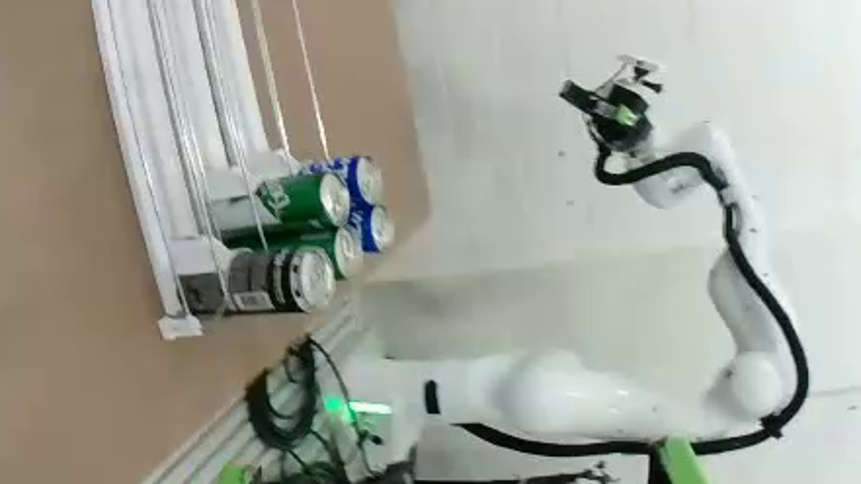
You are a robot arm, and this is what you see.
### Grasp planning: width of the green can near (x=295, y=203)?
I'd say 0.050 meters.

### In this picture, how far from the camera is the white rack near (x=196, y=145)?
Its depth is about 0.643 meters.

